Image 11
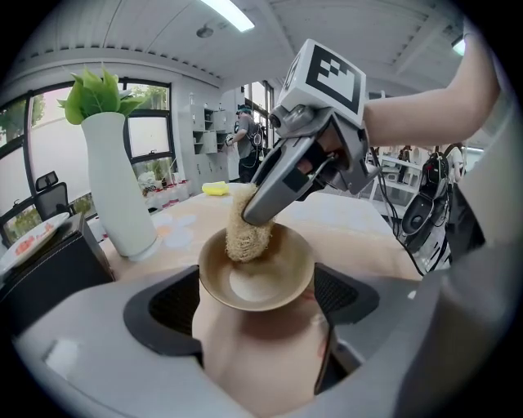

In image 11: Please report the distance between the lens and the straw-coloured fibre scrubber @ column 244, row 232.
The camera is 14.2 centimetres from the straw-coloured fibre scrubber @ column 244, row 232.
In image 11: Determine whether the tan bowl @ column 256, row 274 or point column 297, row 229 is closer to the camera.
That's the tan bowl @ column 256, row 274.
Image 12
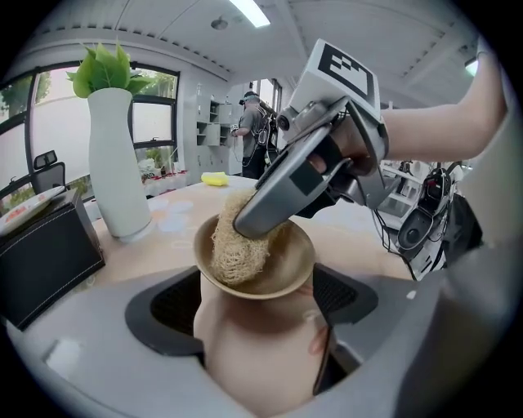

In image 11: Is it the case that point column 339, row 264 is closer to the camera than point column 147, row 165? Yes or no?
Yes
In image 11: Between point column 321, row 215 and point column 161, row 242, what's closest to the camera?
The closer one is point column 161, row 242.
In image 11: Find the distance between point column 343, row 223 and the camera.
It's 24.3 centimetres away.
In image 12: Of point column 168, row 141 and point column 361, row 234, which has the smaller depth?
Looks like point column 361, row 234.
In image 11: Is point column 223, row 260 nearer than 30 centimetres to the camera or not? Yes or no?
Yes
